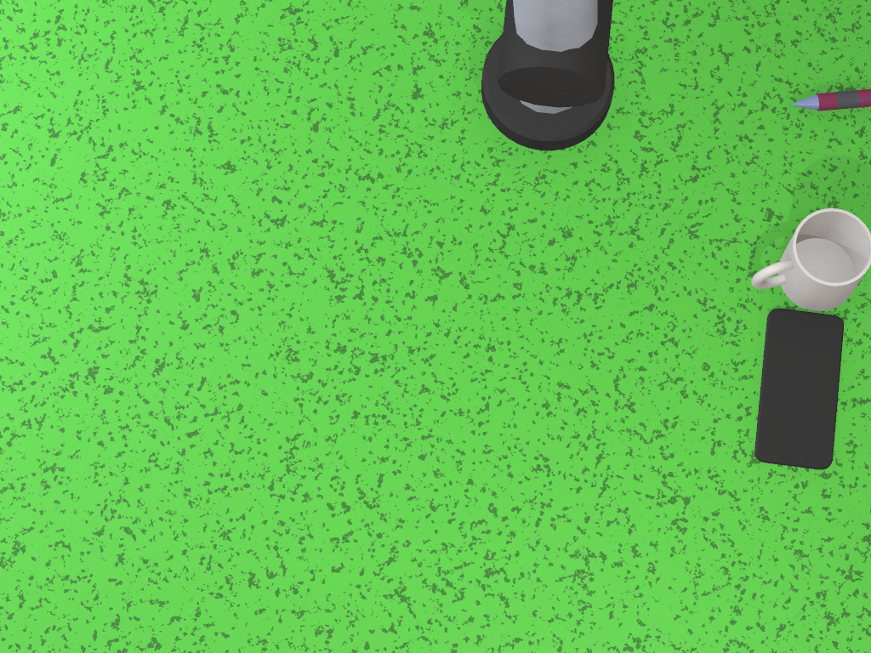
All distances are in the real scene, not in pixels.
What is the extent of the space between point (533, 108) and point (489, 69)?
0.060 meters

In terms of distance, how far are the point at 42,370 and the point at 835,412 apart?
0.756 m

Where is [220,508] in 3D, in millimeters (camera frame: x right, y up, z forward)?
(-202, -171, 2190)

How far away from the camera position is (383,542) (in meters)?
2.185

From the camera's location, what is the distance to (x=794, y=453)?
2206mm

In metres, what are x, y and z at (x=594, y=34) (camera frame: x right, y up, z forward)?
(0.145, 0.267, 2.132)

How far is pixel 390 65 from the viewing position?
2.313 metres

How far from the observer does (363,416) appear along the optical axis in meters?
2.217

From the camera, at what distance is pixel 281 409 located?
2.217 meters

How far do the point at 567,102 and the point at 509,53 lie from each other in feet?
0.281

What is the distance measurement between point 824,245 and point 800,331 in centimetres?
9.2

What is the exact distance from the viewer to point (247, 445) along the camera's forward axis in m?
2.207

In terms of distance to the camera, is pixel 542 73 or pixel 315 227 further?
pixel 315 227

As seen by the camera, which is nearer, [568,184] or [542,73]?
[542,73]

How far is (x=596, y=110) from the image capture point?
2.267 metres

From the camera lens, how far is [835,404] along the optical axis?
2220 mm
